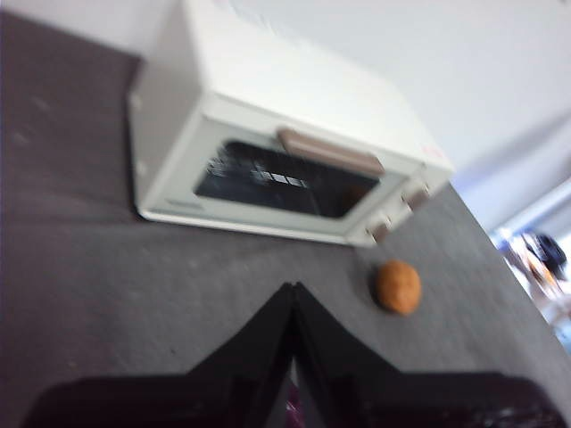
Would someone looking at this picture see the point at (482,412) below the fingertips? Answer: yes
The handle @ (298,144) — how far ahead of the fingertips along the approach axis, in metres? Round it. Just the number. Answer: 0.27
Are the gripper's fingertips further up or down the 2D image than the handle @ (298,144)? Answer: down
